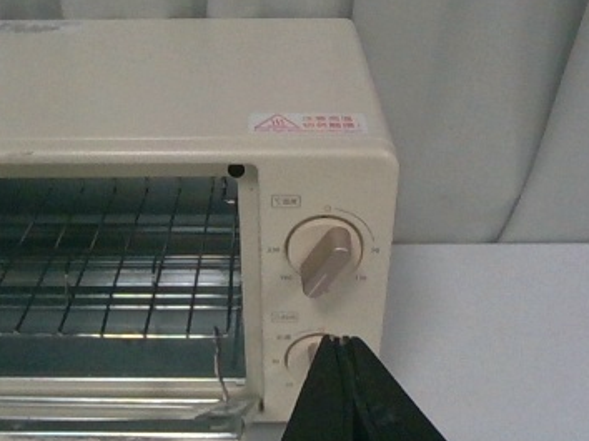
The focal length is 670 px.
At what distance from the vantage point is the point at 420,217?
0.565 m

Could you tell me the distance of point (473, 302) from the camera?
0.524m

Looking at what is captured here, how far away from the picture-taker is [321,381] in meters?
0.086

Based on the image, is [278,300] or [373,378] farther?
[278,300]

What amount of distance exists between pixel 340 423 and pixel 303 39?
366 millimetres

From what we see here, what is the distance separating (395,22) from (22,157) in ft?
0.902

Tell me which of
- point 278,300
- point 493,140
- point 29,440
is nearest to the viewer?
point 29,440

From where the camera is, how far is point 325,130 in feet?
1.011

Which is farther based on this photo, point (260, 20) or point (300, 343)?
point (260, 20)

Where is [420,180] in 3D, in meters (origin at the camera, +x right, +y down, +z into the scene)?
(0.101, -0.033, 0.541)

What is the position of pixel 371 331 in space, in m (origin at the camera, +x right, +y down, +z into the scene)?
(0.040, 0.058, 0.349)

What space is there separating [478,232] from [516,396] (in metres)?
0.170

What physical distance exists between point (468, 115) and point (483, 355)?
177 mm

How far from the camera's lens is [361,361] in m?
0.091

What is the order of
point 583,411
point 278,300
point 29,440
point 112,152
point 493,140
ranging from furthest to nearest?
point 493,140, point 583,411, point 278,300, point 112,152, point 29,440

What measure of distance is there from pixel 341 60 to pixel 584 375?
274 mm

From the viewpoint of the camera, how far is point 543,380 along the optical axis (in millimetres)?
460

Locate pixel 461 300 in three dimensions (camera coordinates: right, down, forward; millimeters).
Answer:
(130, 62, 525)

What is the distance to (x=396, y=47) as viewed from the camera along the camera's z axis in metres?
0.465

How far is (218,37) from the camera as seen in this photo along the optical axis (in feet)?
1.375

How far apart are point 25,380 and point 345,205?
0.209m

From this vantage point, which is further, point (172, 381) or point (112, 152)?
point (172, 381)

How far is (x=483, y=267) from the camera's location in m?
0.559
